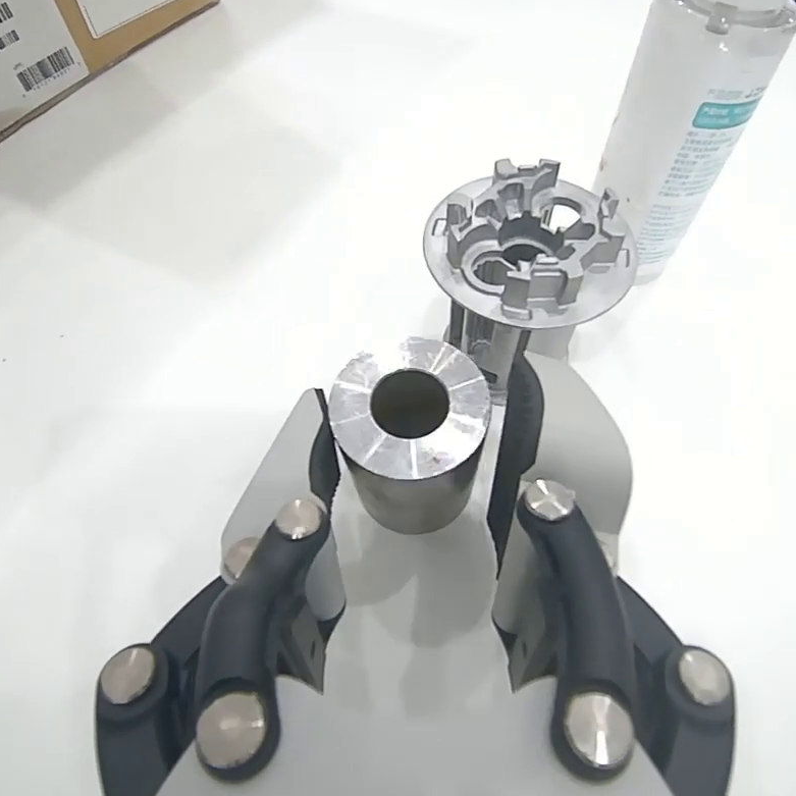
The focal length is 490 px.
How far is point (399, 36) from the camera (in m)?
0.286
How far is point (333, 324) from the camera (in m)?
0.185
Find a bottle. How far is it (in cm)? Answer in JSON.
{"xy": [709, 100], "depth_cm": 13.0}
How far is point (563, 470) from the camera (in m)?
0.092
